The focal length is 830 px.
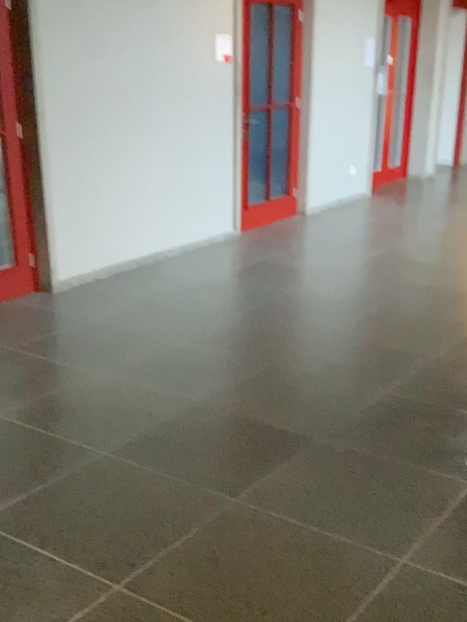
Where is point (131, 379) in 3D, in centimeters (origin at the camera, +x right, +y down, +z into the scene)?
(-53, 36, 431)

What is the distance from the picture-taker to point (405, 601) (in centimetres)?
256

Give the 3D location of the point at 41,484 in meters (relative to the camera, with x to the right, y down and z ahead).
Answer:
(-0.76, 0.69, 3.24)

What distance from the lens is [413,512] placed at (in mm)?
3086

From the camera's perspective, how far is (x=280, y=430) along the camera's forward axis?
12.3 feet

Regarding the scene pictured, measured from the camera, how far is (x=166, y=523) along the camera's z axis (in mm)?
2997

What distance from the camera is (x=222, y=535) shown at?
2925mm

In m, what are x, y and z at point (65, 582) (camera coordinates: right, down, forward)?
(-0.55, 0.88, 2.63)

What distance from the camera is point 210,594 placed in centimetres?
259

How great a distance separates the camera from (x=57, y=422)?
3.80m

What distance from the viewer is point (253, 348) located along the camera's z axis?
188 inches

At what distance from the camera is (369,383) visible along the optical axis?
14.0 feet
